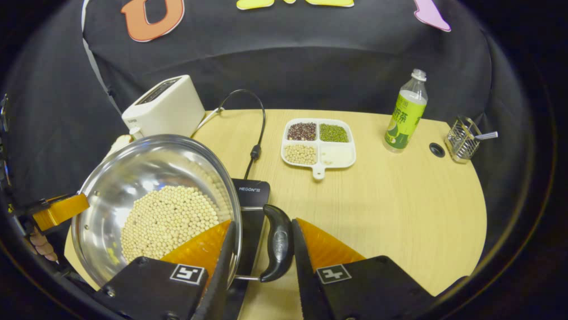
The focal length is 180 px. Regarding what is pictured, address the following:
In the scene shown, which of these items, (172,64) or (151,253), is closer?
(151,253)

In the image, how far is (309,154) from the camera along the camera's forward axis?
36.3 centimetres

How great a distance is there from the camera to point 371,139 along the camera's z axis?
39.9 cm

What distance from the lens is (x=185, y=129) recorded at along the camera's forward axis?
0.40 m

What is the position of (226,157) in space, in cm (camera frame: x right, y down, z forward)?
(-12.4, -0.6, 38.1)

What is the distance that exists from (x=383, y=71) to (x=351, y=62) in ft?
0.38

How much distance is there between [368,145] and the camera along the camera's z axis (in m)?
0.39

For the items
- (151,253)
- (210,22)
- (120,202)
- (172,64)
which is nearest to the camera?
(151,253)

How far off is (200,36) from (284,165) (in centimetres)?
51.0

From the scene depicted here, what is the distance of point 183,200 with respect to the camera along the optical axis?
208 mm

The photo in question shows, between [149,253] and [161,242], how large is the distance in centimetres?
2.6

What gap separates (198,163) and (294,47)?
0.48 meters

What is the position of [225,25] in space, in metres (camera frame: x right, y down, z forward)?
(-0.159, -0.457, 0.375)

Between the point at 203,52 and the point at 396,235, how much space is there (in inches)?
28.39

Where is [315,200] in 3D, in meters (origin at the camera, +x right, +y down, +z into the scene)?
(0.055, 0.079, 0.302)

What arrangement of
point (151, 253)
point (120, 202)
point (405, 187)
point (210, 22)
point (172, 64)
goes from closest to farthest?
1. point (151, 253)
2. point (120, 202)
3. point (405, 187)
4. point (210, 22)
5. point (172, 64)

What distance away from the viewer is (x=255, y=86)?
0.56 metres

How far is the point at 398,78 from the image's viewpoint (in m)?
0.46

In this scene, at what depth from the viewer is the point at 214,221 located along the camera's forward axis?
0.617ft

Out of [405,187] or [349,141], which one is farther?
[349,141]

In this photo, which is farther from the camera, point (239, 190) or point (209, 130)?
point (209, 130)

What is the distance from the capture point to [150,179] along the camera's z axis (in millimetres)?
214

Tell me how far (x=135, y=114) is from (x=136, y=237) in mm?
278
